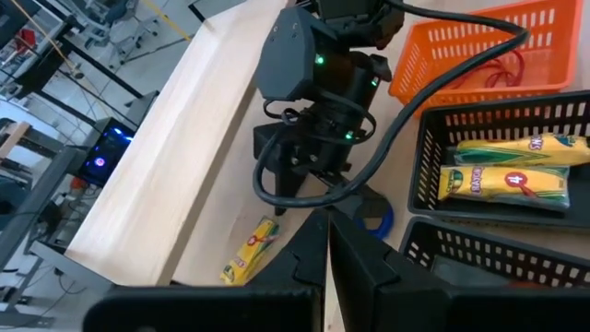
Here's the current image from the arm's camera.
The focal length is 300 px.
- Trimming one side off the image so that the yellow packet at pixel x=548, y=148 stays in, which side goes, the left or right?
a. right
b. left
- b.
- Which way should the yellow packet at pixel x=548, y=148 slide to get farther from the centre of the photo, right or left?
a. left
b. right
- b.
